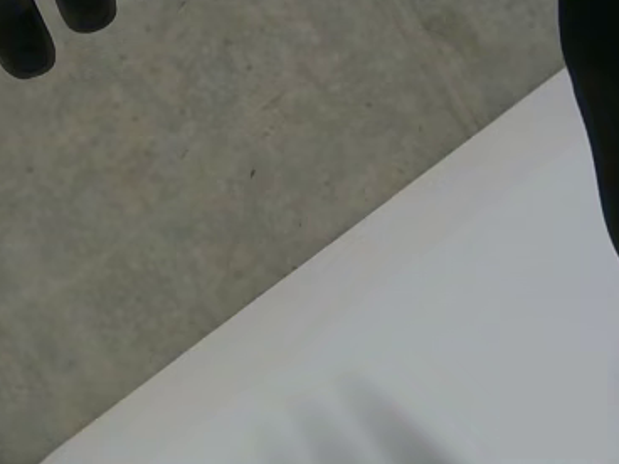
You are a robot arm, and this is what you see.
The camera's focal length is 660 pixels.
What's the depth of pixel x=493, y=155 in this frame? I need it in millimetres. approximately 574 mm
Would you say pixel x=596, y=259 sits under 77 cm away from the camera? yes
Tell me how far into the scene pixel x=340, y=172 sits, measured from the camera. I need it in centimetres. approximately 64.3 cm
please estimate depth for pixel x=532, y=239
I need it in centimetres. approximately 39.6 cm
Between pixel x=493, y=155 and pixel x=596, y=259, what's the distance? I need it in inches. approximately 9.9 in
